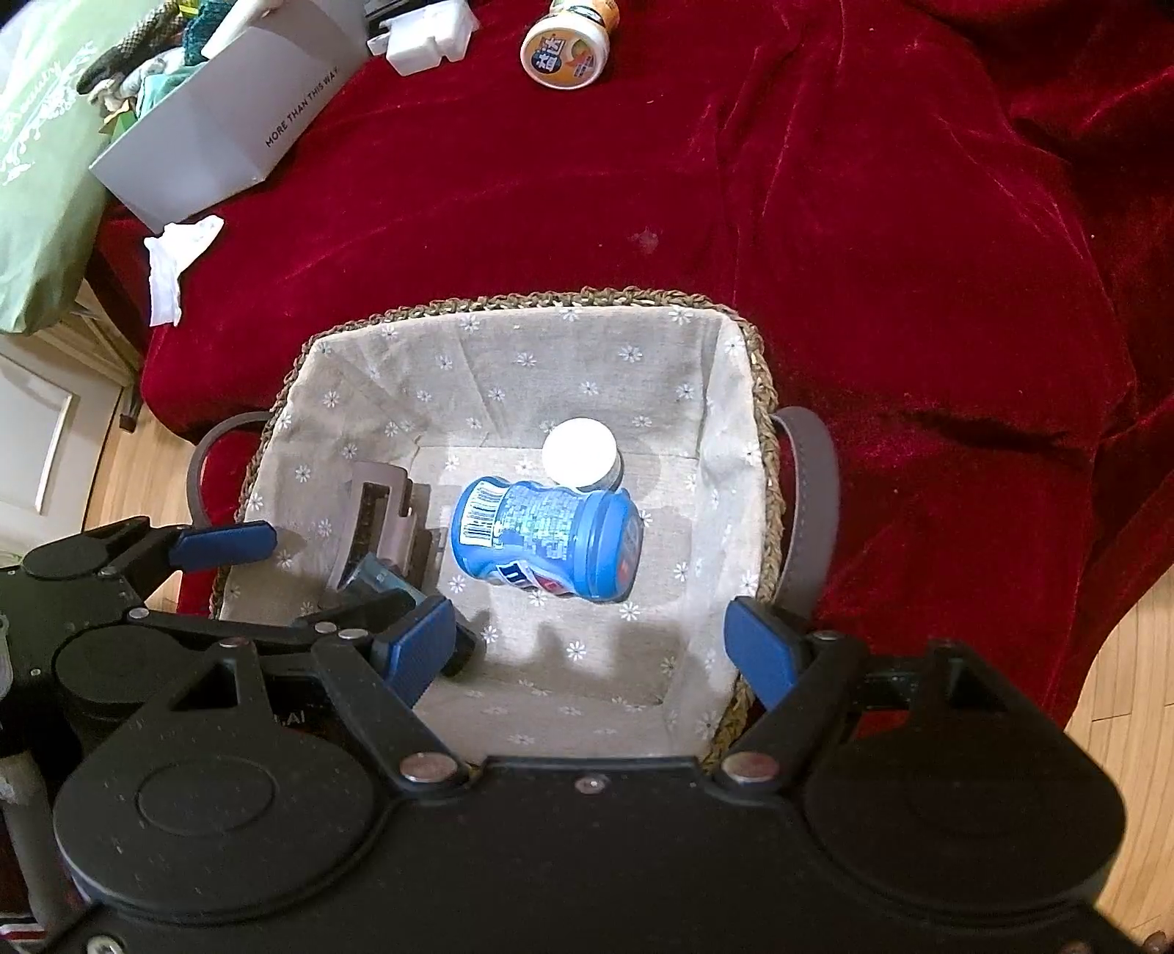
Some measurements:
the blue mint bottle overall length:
8.7cm
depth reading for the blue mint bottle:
23.1cm
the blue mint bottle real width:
4.8cm
